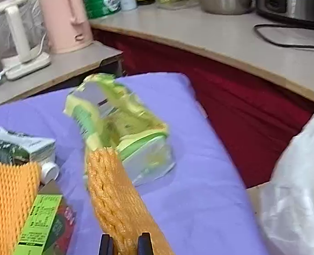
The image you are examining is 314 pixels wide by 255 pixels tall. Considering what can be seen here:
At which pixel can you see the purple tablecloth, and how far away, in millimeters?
[216,196], 293 millimeters

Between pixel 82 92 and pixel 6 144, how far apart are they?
0.12 m

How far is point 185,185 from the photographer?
0.31 meters

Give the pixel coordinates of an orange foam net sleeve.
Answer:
[124,232]

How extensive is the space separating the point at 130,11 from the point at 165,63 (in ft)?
1.07

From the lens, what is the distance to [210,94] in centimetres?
70.1

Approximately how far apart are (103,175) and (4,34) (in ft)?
2.52

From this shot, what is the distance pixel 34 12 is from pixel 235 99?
2.436ft

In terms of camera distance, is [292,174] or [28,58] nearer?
[292,174]

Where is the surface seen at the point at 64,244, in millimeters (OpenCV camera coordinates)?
(-87, 109, 243)

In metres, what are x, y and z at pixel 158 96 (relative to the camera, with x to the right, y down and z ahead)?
(0.003, -0.052, 0.477)

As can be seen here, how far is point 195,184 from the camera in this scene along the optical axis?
0.31 metres

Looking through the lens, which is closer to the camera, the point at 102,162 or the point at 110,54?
the point at 102,162

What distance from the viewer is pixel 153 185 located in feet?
1.02

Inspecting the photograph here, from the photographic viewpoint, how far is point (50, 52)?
34.17 inches

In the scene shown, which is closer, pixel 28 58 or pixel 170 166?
pixel 170 166

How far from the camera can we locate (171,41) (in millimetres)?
638

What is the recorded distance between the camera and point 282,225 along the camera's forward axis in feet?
0.73

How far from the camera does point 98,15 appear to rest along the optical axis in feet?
3.12
